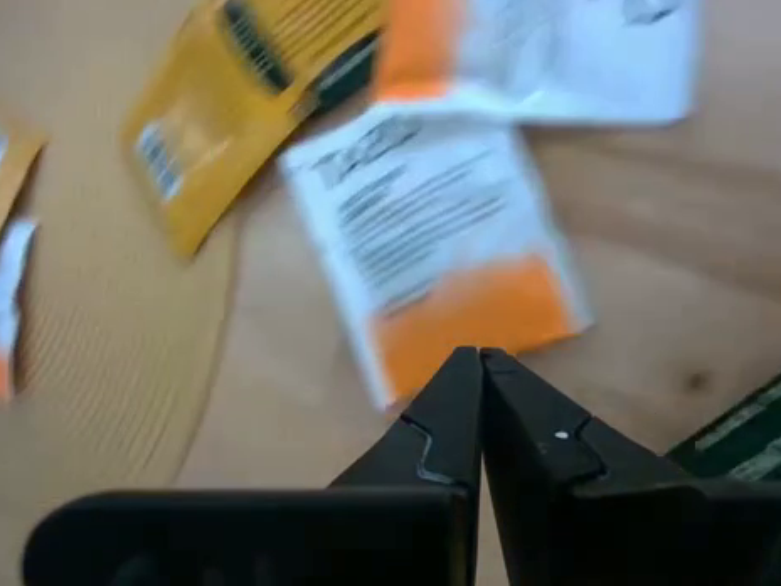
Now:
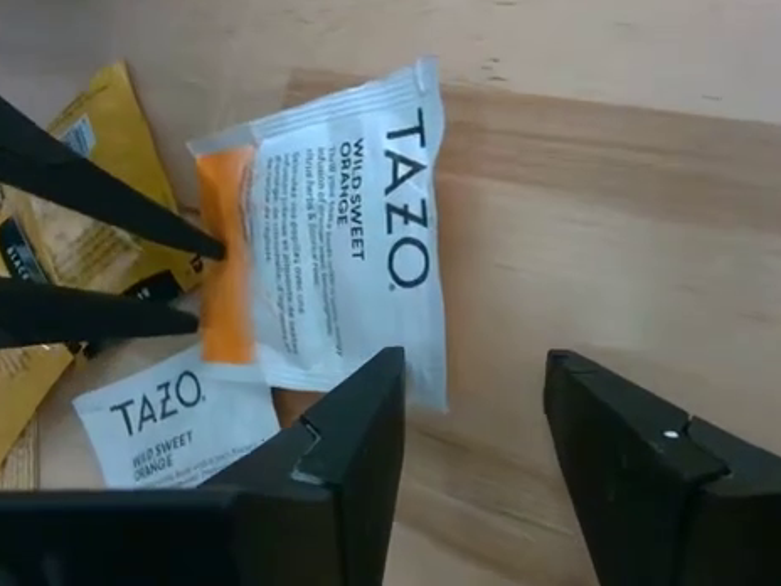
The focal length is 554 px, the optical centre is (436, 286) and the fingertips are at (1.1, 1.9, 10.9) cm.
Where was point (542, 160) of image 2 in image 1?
out of view
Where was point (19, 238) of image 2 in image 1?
[242, 8]
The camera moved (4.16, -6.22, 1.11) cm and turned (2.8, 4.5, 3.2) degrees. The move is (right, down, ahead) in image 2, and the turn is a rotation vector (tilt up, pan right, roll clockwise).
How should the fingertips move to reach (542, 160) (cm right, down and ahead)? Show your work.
Match in image 1: out of view, so can't triangulate
Depth: about 11.1 cm
Right of the camera = (x - centre x) * depth / focal length = (542 - 436) * 11.1 / 554 = 2.1 cm
Down from the camera = (y - centre y) * depth / focal length = (160 - 286) * 11.1 / 554 = -2.5 cm
From the fingertips = (right, down, depth) - fingertips = (2.1, -2.5, 11.1) - (1.1, 1.9, 10.9) = (1.0, -4.4, 0.2) cm
Between the fingers? no
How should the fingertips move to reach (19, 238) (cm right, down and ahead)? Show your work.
Match in image 1: (242, 8)
Lens distortion: small
With the camera's turn undone = (242, 8) rotated by (-2.8, -4.5, -3.2) degrees = (182, 45)
Shift in y = 45 - 238 = -193 px
Pixels from centre = 45 - 286 = -241 px
Depth = (focal length * move down - pixels from centre * move ahead) / shift = (554 * (-6.22) - (-241) * 1.11) / (-193) = (-3445.88 - (-267.51)) / (-193) = -3178.37 / (-193) = 16.5 cm
Right of the camera: about -12.6 cm
Down from the camera: about -1.5 cm
From the fingertips = (right, down, depth) - fingertips = (-12.6, -1.5, 16.5) - (1.1, 1.9, 10.9) = (-13.7, -3.4, 5.6) cm
Between the fingers? no
